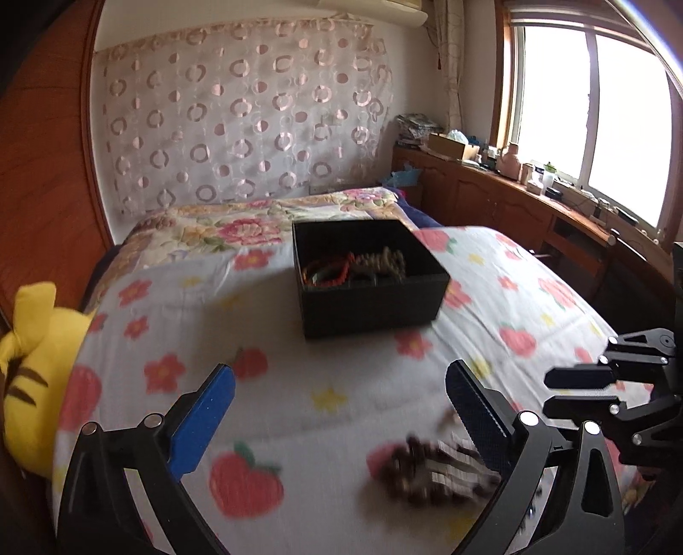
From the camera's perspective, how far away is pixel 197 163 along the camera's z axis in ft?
5.121

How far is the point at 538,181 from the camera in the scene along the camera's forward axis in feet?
3.697

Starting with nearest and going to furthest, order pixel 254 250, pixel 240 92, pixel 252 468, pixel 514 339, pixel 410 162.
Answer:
pixel 252 468, pixel 514 339, pixel 254 250, pixel 240 92, pixel 410 162

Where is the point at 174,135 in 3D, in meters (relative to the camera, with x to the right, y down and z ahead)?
(-1.192, -1.113, 1.355)

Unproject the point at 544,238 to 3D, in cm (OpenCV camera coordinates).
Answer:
(104.1, -26.6, 103.0)

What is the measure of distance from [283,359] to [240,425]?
6.7 centimetres

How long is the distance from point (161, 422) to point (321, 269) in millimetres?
246

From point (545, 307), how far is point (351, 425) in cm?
29.7

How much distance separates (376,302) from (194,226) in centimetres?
107.0

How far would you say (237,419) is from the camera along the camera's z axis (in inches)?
6.30

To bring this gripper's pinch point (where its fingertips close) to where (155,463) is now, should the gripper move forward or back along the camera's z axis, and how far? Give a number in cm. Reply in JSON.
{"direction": "back", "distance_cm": 8.7}

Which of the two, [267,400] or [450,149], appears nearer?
[267,400]

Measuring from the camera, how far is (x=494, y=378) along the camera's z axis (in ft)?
0.633

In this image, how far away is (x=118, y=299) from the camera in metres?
0.246

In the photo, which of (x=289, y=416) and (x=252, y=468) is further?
(x=289, y=416)

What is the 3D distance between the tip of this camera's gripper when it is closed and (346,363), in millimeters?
80

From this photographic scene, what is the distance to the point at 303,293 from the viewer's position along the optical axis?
0.617ft

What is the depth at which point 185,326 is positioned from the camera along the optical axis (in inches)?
8.89

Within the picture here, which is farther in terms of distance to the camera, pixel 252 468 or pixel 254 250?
pixel 254 250

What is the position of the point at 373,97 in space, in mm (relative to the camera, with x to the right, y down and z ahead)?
(262, -1550, 1692)

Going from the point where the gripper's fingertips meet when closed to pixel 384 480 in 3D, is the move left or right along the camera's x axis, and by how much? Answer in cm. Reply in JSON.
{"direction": "right", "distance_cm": 2.7}

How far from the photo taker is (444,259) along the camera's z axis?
34.9cm

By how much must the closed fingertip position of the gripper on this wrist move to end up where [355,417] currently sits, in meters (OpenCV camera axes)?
(0.010, 0.054, 0.038)

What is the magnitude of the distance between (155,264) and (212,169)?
4.138ft

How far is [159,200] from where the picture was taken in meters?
1.577

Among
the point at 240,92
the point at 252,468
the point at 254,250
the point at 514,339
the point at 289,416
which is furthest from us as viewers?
the point at 240,92

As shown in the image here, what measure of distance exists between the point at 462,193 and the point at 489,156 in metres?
0.427
